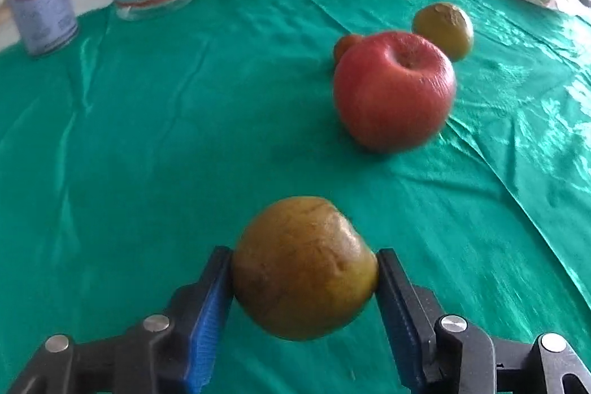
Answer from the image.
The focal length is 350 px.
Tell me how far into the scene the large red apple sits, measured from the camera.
Around 6 inches.
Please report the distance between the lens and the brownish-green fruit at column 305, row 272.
It's roughly 4 inches from the lens.
